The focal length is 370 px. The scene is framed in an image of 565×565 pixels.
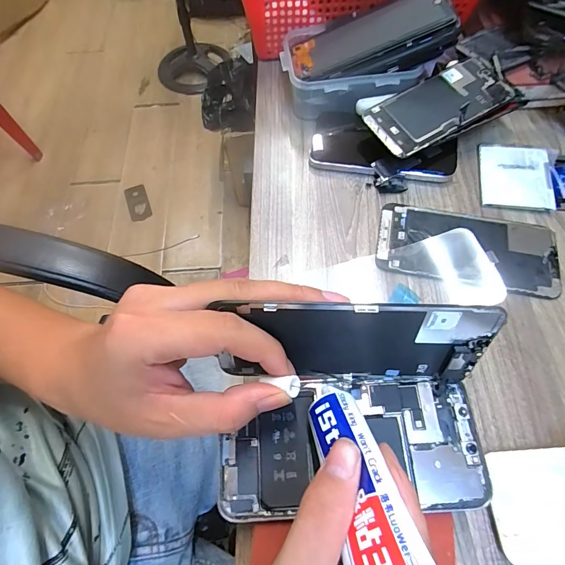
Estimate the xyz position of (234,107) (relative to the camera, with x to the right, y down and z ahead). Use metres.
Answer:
(-0.136, -0.493, 1.033)

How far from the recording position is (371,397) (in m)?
0.238

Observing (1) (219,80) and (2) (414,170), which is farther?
(1) (219,80)

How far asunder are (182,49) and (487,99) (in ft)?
5.187

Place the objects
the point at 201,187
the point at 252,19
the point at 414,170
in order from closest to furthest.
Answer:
the point at 414,170, the point at 252,19, the point at 201,187

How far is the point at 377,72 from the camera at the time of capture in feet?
1.206

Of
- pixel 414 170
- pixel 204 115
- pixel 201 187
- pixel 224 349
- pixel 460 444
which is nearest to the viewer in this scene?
pixel 224 349

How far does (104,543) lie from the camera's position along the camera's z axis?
12.59 inches

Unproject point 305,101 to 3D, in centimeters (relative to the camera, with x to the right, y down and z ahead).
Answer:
(2.5, -19.1, 38.7)

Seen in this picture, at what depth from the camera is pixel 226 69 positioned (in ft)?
3.555

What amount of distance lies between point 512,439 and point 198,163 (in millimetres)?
1339

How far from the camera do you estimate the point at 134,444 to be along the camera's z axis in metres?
0.386

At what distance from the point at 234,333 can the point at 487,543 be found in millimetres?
223

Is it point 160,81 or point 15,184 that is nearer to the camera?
point 15,184

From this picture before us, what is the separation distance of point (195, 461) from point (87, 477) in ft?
0.352

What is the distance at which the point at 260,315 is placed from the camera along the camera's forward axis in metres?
0.196

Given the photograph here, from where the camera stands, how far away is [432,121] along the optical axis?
35.7 centimetres

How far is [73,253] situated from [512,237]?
0.467 m

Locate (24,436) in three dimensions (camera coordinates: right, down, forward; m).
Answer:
(-0.223, 0.133, 0.316)

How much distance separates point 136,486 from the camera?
0.376m

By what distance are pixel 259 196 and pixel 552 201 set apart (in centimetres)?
27.8

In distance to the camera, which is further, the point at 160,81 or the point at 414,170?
the point at 160,81

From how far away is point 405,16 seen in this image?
35.8 cm
